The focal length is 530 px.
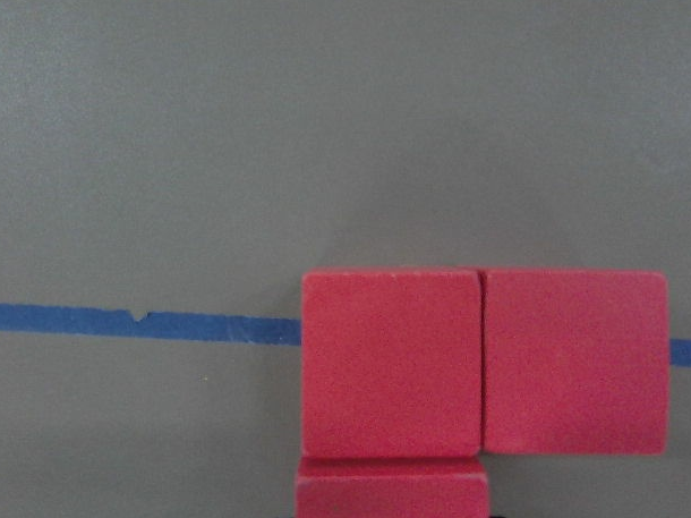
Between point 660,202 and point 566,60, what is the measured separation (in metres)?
0.063

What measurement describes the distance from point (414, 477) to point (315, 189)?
0.104 meters

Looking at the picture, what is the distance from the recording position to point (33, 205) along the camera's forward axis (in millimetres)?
193

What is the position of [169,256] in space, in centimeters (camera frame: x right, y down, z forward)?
(-6.4, -0.1, 19.3)

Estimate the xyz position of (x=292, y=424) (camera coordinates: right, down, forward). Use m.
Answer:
(-0.019, 0.061, 0.194)

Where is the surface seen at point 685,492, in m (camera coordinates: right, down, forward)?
(0.128, 0.087, 0.194)

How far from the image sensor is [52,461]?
194 mm

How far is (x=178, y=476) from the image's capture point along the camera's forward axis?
0.194 m

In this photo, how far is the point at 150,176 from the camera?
0.193 metres

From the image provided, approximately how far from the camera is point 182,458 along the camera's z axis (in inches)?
7.64

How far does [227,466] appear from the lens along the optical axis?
0.194 m

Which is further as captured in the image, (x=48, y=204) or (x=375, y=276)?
(x=48, y=204)

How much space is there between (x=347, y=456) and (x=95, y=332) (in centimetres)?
10.7

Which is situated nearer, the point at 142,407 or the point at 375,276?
the point at 375,276

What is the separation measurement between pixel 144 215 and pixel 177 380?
0.201 feet

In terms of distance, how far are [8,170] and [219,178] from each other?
0.077 metres

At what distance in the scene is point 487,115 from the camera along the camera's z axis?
0.193m

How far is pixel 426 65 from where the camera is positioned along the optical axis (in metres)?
0.192

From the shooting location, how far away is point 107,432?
194 mm

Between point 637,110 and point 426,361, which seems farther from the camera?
point 637,110

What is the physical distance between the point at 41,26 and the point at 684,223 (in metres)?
0.247
